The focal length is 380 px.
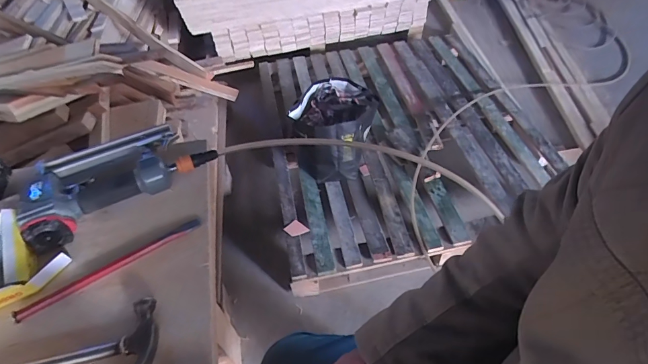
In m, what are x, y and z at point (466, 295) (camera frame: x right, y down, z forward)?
(0.151, 0.121, 0.403)

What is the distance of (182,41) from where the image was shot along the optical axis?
1857 mm

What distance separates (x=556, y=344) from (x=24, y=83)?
1028 millimetres

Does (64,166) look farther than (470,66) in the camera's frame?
No

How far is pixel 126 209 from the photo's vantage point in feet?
1.899

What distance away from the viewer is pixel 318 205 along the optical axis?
3.969 feet

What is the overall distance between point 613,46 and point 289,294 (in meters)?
2.218

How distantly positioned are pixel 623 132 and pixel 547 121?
56.94 inches

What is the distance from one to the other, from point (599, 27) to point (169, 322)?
2.782 meters

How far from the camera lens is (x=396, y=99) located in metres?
1.501

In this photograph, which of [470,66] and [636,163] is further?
[470,66]

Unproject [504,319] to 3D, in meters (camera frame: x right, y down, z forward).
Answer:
(0.185, 0.141, 0.389)

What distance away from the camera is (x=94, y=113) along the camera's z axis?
3.463 feet

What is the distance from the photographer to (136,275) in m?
0.500

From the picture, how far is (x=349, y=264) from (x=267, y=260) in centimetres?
30.2

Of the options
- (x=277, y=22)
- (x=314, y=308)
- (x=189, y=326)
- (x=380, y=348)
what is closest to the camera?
(x=380, y=348)

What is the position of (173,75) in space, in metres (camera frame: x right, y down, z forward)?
(-0.532, -0.377, 1.346)

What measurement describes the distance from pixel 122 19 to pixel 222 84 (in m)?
0.474

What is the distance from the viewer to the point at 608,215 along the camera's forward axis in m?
0.218

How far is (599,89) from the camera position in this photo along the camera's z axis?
5.496 ft

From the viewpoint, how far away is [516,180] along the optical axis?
48.50 inches

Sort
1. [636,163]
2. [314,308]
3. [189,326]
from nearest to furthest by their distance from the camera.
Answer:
[636,163] → [189,326] → [314,308]
